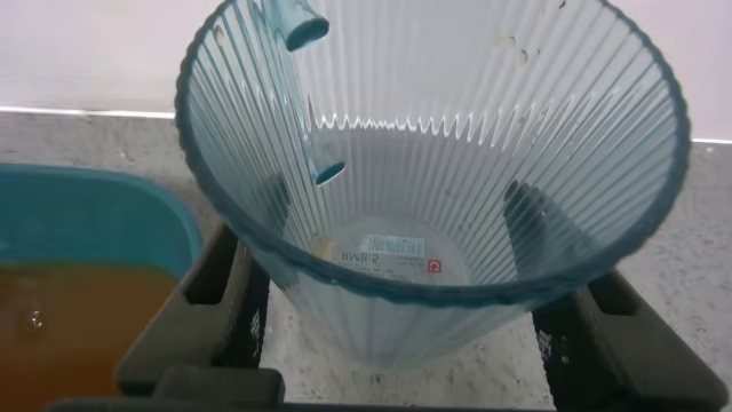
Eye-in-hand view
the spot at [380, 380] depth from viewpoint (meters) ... 0.230
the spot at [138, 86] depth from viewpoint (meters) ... 0.291
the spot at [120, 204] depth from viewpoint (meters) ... 0.204
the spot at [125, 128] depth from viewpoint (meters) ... 0.307
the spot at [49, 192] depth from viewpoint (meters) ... 0.199
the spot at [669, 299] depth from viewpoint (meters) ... 0.272
